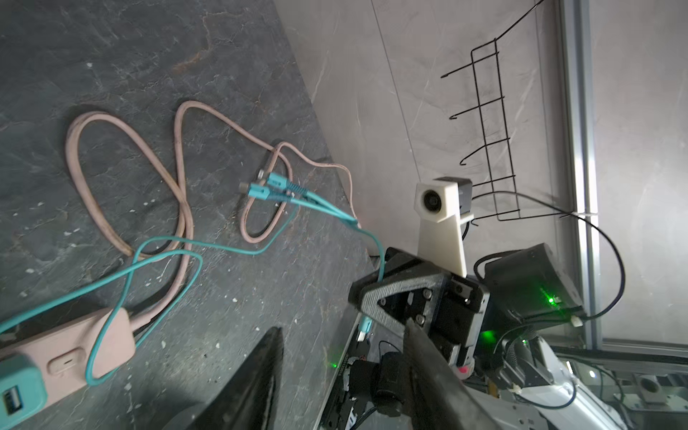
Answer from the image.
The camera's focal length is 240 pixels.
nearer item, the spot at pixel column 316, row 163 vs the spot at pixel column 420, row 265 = The spot at pixel column 420, row 265
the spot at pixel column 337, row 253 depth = 55 cm
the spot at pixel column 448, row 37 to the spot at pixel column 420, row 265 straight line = 45 cm
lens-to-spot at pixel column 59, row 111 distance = 21 cm
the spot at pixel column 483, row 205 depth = 56 cm
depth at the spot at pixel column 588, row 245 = 50 cm
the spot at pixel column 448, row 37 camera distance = 46 cm
